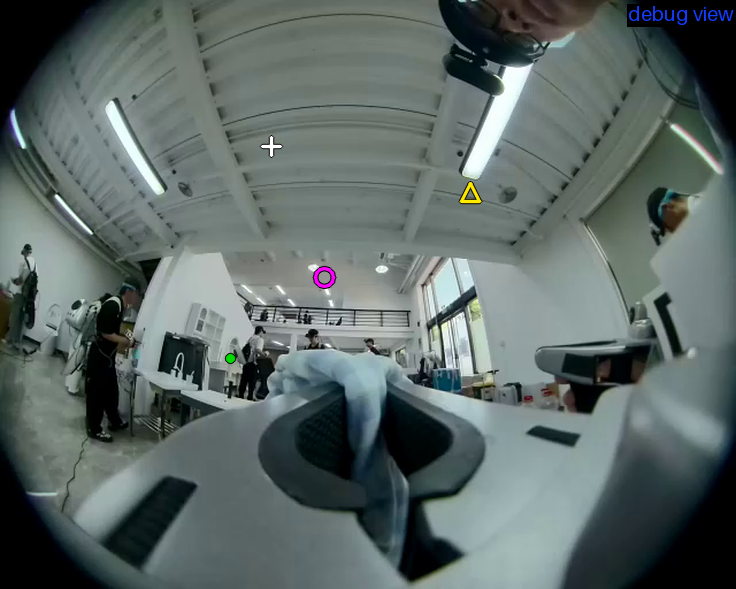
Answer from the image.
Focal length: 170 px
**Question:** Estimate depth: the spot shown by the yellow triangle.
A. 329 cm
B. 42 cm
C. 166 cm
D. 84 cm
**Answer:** C

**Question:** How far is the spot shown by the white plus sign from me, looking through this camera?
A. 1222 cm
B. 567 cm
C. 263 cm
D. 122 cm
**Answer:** D

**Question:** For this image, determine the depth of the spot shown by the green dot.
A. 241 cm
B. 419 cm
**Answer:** B

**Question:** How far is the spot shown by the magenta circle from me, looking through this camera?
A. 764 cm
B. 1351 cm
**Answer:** A

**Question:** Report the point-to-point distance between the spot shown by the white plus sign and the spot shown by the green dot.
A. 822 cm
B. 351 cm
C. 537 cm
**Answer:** C

